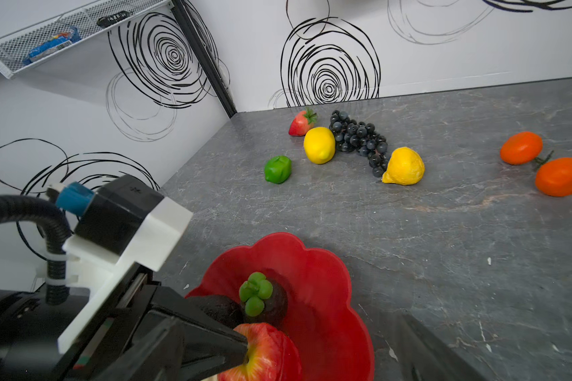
**Question:** State the position of the red apple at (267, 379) relative to the fingertips of the gripper as x, y, z values in centimetres, with the camera axes being x right, y forward, z up.
**Answer:** -1.4, 7.4, -7.6

**Question:** How far and in which direction is the yellow lemon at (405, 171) from the gripper's fingertips? Give it as x, y, z in centimetres using camera axes x right, y forward, z up.
**Answer:** 17.8, 24.3, 8.9

